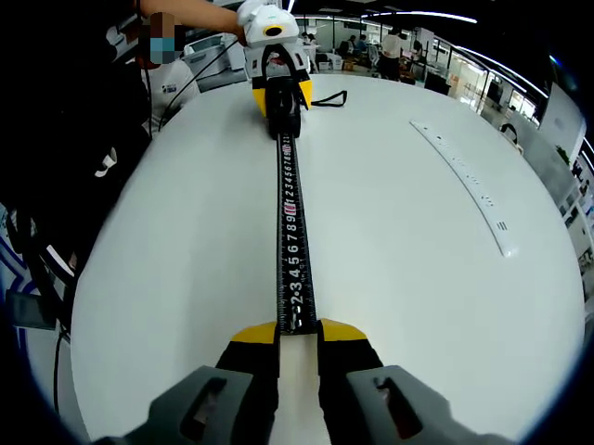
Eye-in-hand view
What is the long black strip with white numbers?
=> It is the extended blade of a tape measure.
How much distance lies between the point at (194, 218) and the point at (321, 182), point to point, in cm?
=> 13.8 cm.
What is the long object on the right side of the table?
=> A white power strip.
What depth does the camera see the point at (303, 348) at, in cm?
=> 11.4 cm.
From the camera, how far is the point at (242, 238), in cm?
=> 16.6 cm.
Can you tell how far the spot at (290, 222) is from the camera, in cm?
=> 16.0 cm.
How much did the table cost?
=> The photo can't show what the table cost, so I can't tell.
